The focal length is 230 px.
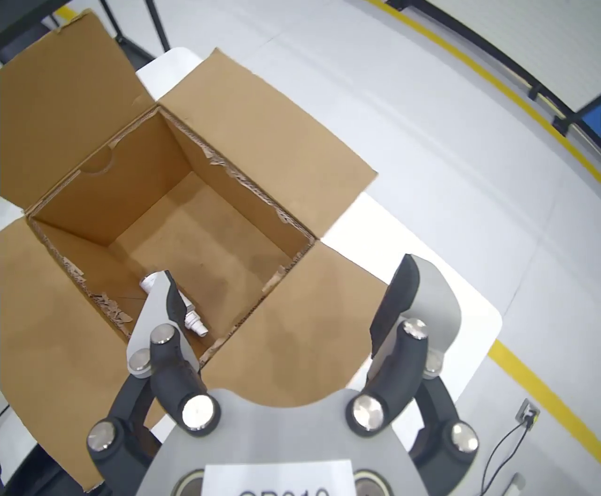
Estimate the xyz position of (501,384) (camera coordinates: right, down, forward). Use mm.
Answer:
(937, 614, 940)

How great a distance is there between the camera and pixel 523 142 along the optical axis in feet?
4.386

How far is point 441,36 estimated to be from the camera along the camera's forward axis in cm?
149.6

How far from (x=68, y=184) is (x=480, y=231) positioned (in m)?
1.557

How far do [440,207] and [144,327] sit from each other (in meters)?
1.383

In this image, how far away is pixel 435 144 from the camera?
128.3 centimetres

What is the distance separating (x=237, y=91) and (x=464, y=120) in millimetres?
1659

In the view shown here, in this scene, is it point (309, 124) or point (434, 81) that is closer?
point (309, 124)

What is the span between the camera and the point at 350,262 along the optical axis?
0.265 meters

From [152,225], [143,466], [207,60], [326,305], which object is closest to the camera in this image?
[143,466]

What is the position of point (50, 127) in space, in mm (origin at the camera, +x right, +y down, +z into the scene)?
(-286, -143, 246)

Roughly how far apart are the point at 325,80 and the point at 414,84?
59.6 cm

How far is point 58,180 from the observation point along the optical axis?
0.920ft

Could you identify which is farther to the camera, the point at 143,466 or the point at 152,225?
the point at 152,225

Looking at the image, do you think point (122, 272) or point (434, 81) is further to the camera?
point (434, 81)

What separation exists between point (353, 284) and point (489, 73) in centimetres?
220.7

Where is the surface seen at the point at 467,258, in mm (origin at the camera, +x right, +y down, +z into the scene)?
(883, 60, 1103)

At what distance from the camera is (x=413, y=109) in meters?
1.333

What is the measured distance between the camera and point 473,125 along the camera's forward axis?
1.341m

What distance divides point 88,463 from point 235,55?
5.812 ft

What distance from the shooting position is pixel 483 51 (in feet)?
4.856

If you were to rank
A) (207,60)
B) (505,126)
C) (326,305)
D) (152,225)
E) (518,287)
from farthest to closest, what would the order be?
1. (505,126)
2. (518,287)
3. (152,225)
4. (207,60)
5. (326,305)

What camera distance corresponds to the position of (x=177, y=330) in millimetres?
88
